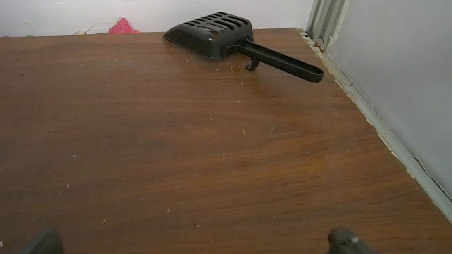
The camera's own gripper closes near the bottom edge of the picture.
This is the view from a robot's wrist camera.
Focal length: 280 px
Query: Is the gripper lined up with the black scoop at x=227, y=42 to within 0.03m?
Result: No.
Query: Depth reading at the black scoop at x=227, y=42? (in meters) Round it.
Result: 0.37m.
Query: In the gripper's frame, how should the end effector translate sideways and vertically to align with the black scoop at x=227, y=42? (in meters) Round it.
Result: Right by 0.04m, down by 0.03m.
